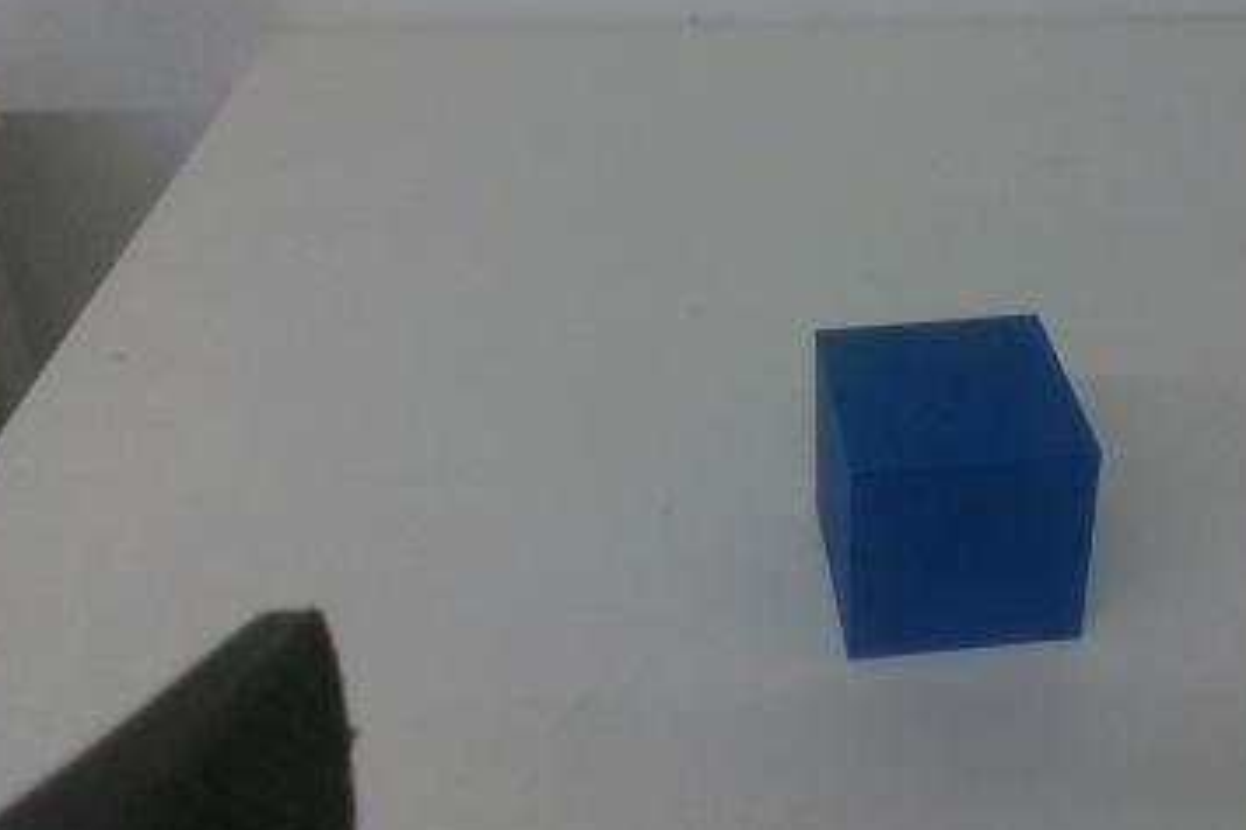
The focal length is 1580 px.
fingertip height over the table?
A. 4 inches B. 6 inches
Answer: B. 6 inches
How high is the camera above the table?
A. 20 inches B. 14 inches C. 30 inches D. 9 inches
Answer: D. 9 inches
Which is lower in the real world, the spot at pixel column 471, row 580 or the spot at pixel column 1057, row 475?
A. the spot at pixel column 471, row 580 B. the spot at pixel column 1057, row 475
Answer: A. the spot at pixel column 471, row 580
